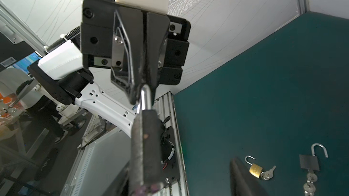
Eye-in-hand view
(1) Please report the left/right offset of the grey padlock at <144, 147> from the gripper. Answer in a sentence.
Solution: Laterally, the grey padlock at <144, 147> lies away from the gripper tips by 1.5 cm left.
